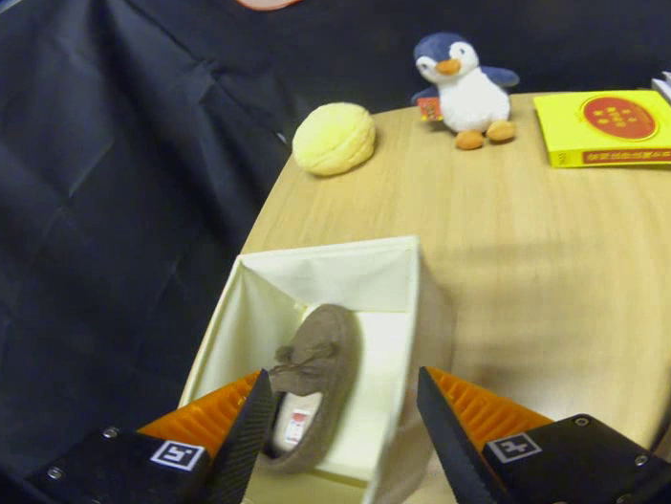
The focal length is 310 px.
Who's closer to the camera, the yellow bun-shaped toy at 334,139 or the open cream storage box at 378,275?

The open cream storage box.

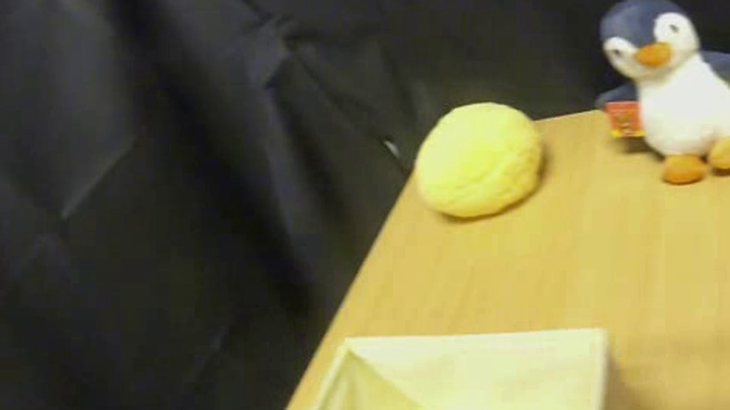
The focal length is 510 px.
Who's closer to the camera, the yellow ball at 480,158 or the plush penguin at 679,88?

The plush penguin.

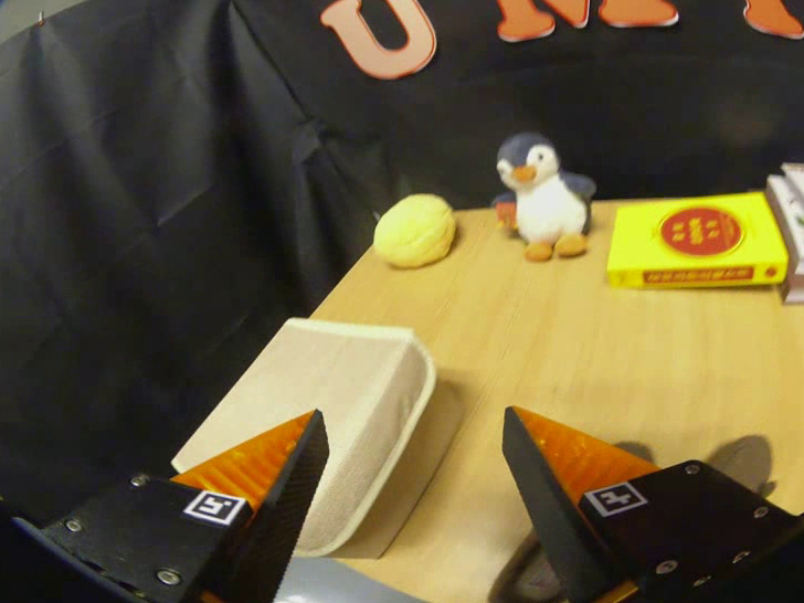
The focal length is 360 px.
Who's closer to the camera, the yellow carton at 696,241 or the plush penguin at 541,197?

The yellow carton.

